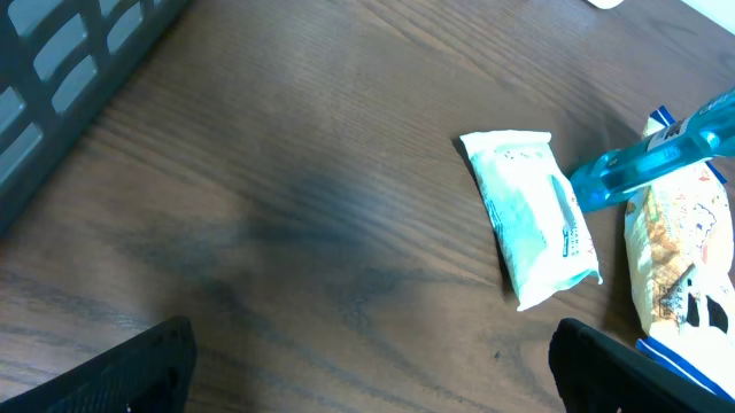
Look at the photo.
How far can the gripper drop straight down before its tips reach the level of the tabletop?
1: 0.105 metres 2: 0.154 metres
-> 1
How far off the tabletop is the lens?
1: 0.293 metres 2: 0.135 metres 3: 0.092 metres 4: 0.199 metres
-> 4
